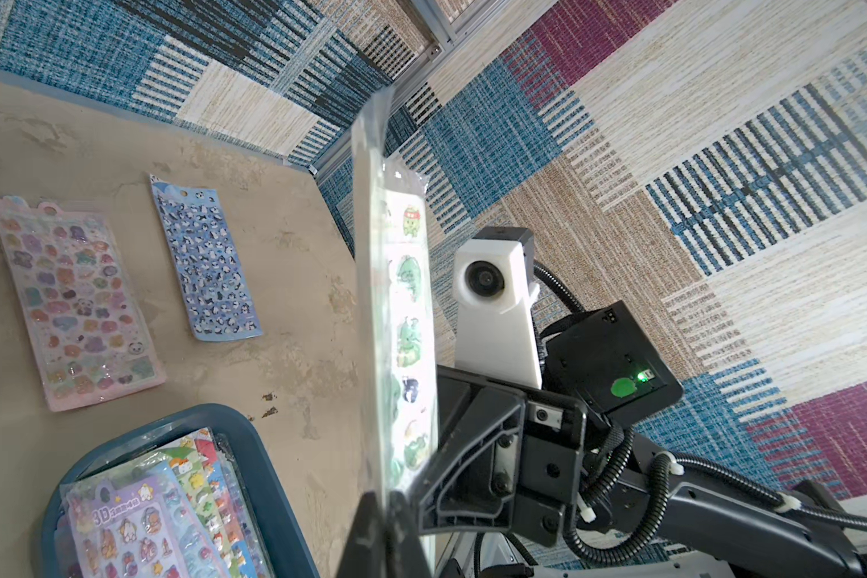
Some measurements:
Ignoring sideways offset, the blue penguin sheet near [222, 316] is ahead of the fingertips along the gripper's pointing direction by 0.344 m.
The left-right offset of the blue penguin sheet near [222, 316] with respect to the end effector is 0.199 m left.
